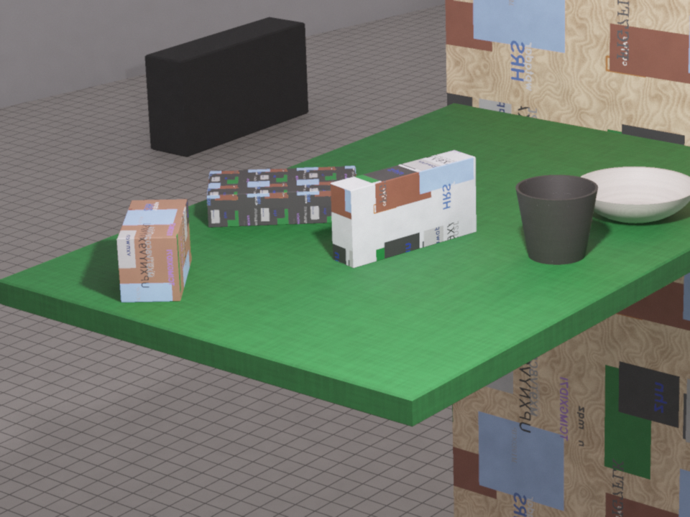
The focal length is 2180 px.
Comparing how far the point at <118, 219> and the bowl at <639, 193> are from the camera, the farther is the point at <118, 219>.
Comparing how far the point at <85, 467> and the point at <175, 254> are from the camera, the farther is the point at <85, 467>.
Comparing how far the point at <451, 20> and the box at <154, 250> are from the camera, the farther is the point at <451, 20>.
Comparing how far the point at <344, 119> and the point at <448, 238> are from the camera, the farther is the point at <344, 119>.
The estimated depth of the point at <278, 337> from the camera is 2.2 metres.
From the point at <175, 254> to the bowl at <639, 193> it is 0.6 metres.
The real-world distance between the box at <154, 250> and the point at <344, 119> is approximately 3.4 metres.
